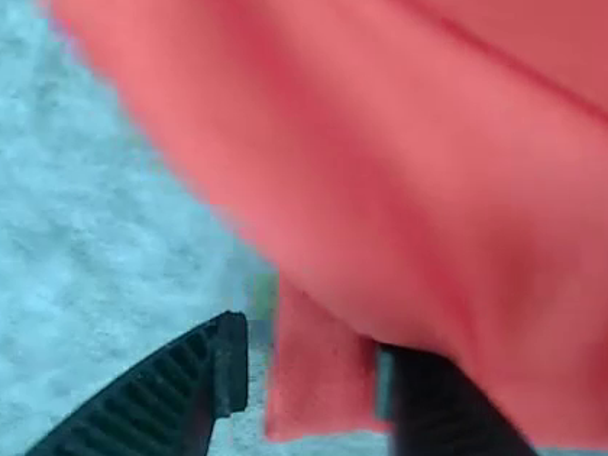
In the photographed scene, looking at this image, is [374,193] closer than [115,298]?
Yes

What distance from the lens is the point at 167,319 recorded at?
12.2cm

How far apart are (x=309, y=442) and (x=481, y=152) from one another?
3.05 inches

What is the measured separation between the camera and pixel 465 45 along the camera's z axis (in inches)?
3.31

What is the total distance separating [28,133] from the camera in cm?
10.1

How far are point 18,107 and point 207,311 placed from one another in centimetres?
4.7

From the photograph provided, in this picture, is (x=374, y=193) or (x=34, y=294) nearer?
(x=374, y=193)

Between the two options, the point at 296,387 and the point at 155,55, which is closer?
the point at 155,55

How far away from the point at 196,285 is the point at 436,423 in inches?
1.83

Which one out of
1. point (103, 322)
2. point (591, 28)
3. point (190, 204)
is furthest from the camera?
point (103, 322)

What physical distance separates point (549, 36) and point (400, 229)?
0.110ft

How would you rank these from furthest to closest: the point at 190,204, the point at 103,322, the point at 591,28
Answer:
the point at 103,322 > the point at 190,204 > the point at 591,28

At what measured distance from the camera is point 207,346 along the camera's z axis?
0.12 meters

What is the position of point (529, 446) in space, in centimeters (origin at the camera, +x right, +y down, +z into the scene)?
(3.2, 3.1, 9.4)

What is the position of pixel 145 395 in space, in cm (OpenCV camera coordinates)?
(-2.5, 2.7, 10.3)

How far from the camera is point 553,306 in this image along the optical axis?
0.336 ft

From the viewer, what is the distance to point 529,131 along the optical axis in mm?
88

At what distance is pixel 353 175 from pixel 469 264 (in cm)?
2.3

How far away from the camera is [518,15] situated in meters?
0.08

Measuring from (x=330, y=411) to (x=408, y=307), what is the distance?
3.0cm

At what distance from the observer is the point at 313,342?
0.376 feet

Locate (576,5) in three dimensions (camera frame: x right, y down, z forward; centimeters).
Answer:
(3.2, -2.6, 7.7)

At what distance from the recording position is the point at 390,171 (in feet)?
0.31
